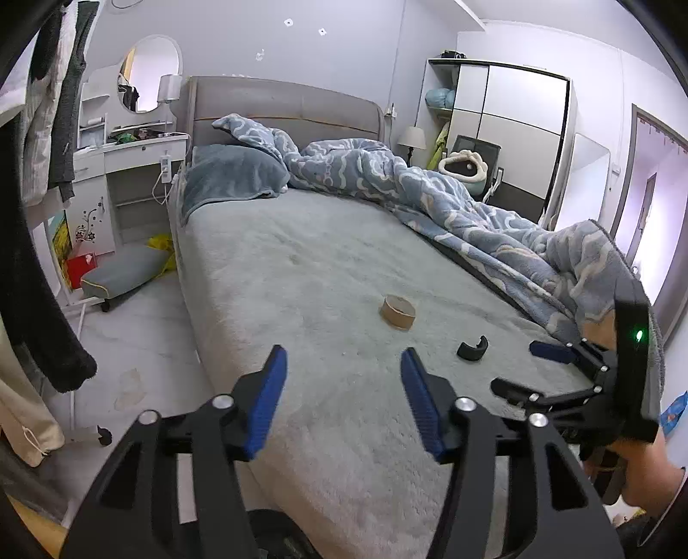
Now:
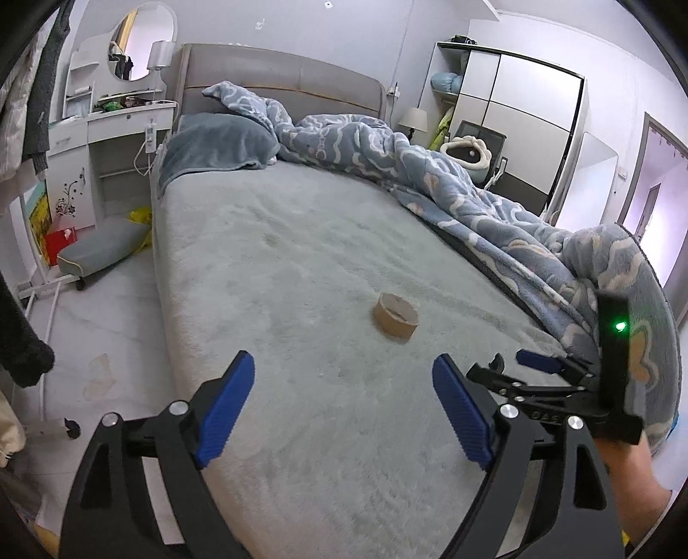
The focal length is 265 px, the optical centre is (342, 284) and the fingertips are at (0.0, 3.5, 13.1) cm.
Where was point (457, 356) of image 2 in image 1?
[447, 341]
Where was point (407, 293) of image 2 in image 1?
[407, 295]
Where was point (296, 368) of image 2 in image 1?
[325, 350]
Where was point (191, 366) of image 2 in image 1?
[240, 356]
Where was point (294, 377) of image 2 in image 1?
[324, 356]
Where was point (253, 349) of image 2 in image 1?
[290, 340]
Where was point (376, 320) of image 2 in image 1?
[384, 315]
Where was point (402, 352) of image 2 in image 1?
[404, 337]
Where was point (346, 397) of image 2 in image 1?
[363, 367]
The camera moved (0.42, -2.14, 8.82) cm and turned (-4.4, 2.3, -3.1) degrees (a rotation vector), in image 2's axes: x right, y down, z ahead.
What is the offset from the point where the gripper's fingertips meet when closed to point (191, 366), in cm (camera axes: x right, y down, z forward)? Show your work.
Match in image 1: (240, 356)
Lens distortion: too large to triangulate
Depth ≈ 22.3 cm
Right of the camera ≈ -15.0 cm
Down from the camera ≈ 8.1 cm
From the fingertips = (right, down, depth) - fingertips = (-15.0, 8.1, 22.3) - (0.0, 3.5, 13.1) = (-15.0, 4.6, 9.2) cm
Is that point where the fingertips would close? no
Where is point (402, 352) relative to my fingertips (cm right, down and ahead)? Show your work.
Match in image 1: (404, 337)
Lens distortion: small
Corrected for the turn = (404, 337) rotated by (4.4, -2.3, 3.1) degrees = (390, 319)
Shift in y = 319 - 352 = -33 px
Pixels from centre = 319 - 284 = 35 px
Depth = (focal length · move down - pixels from centre · move ahead) / shift = (265 · (-2.14) - 35 · 8.82) / (-33) = (-567.1 - 308.7) / (-33) = -875.8 / (-33) = 26.5 cm
Right of the camera ≈ 6.3 cm
Down from the camera ≈ 7.1 cm
From the fingertips = (right, down, depth) - fingertips = (6.3, 7.1, 26.5) - (0.0, 3.5, 13.1) = (6.3, 3.6, 13.4) cm
Is that point where the fingertips would close? no
